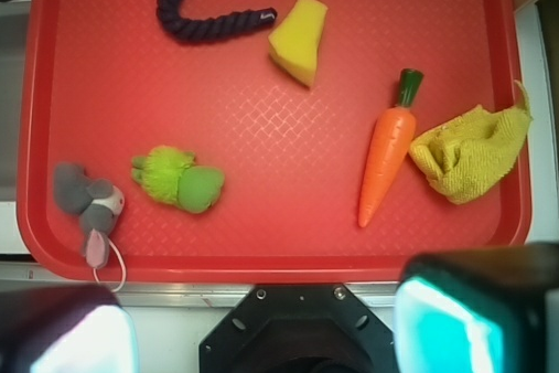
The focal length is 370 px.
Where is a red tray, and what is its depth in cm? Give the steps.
Location: (265, 257)
Edge pixels: (23, 101), (512, 101)
Span in the image = 512 − 23 = 489 px
Physical span ≈ 40.2 cm
Distance = focal length × physical span / span in the image = 370 × 40.2 / 489 = 30.4 cm
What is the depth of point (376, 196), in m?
0.279
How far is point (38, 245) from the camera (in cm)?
27.3
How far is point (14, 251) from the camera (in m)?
0.285
